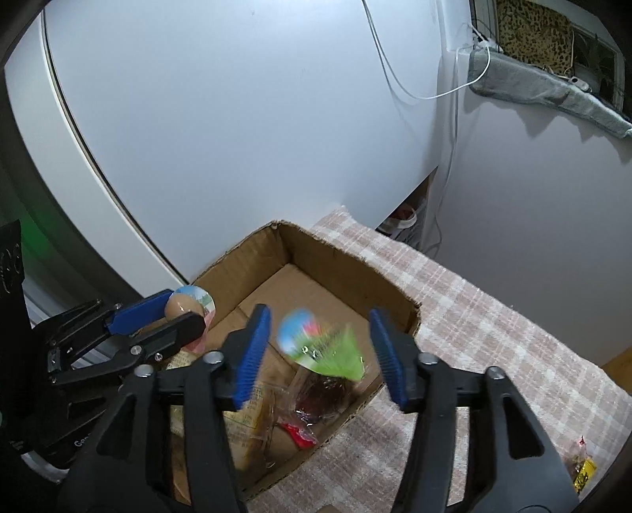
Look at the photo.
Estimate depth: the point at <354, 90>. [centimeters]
25.8
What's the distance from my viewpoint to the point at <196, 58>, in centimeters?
12.7
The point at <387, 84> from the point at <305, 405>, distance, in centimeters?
39.8
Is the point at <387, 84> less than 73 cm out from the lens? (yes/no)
Yes
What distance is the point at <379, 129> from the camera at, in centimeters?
33.0
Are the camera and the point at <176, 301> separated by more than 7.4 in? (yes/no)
No
